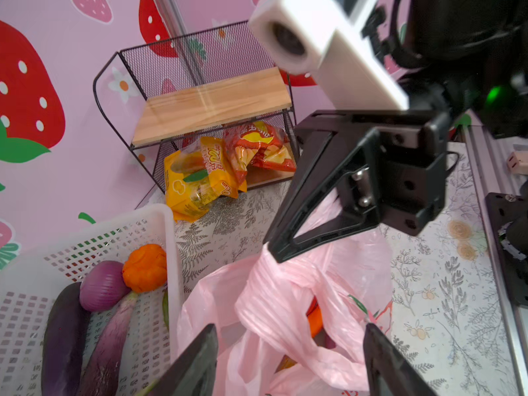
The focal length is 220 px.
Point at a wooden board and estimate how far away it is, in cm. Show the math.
Location: (249, 95)
Edge pixels: (138, 123), (285, 85)
Apparent size = sqrt((285 - 138)^2 + (123 - 85)^2) = 152 px
True size ≈ 28.4 cm
Distance = focal length * true size / apparent size = 220 * 28.4 / 152 = 41.1 cm
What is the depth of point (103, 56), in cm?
44.3
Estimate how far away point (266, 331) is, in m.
0.126
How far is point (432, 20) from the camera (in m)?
0.133
